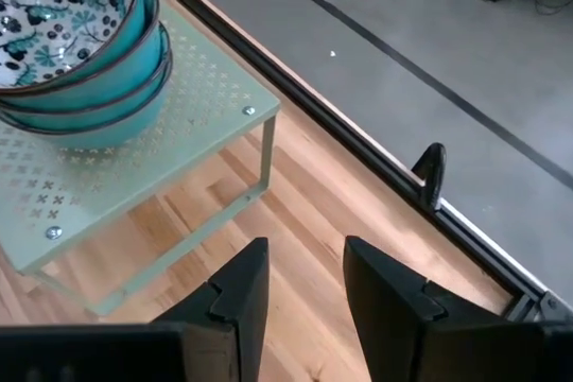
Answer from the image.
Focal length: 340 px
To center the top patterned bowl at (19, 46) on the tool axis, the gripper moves 17.5 cm to the left and 6.7 cm up.
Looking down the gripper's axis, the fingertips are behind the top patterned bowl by 14.0 cm.
